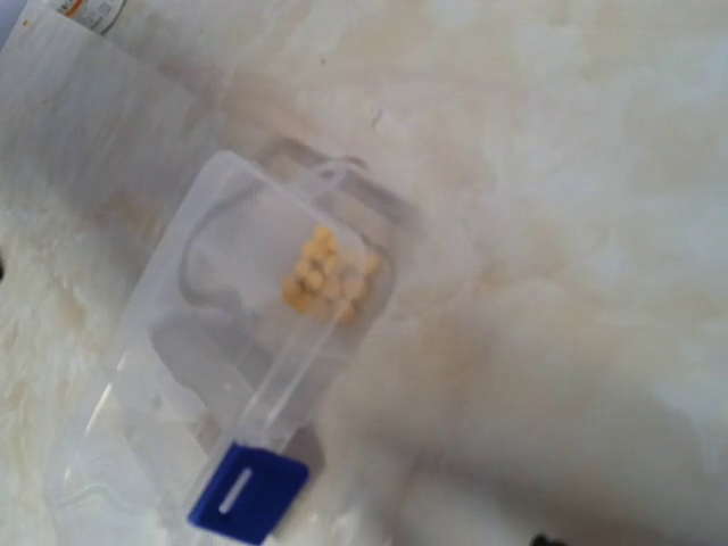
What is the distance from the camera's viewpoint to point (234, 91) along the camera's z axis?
7.94 inches

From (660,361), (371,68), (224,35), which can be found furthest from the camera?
(224,35)

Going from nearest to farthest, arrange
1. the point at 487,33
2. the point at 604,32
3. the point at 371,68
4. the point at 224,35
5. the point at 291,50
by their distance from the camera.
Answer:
1. the point at 604,32
2. the point at 487,33
3. the point at 371,68
4. the point at 291,50
5. the point at 224,35

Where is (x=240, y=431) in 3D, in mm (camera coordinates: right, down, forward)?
(-31, 42, 150)

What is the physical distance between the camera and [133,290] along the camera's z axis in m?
0.206

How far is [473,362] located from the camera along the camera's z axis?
11.6 centimetres

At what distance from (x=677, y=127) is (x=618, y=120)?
0.041 feet

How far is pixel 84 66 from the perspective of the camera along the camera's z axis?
32.1cm

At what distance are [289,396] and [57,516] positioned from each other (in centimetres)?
13.0

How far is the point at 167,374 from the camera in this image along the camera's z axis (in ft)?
0.585

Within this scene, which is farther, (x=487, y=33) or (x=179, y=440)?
(x=179, y=440)

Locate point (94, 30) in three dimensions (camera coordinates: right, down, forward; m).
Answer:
(-0.158, -0.146, 0.316)

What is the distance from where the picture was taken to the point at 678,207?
0.099 m

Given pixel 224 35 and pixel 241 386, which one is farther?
pixel 224 35

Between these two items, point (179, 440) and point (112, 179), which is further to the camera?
point (112, 179)

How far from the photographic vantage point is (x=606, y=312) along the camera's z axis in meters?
0.102

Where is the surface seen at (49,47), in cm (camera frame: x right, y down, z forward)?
(-23.6, -17.3, 39.4)

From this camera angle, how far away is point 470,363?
0.117 metres

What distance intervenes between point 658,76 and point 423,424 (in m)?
0.087

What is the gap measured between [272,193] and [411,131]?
0.160 feet

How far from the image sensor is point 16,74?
438mm

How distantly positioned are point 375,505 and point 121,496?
103 mm

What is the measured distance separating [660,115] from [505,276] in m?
0.045
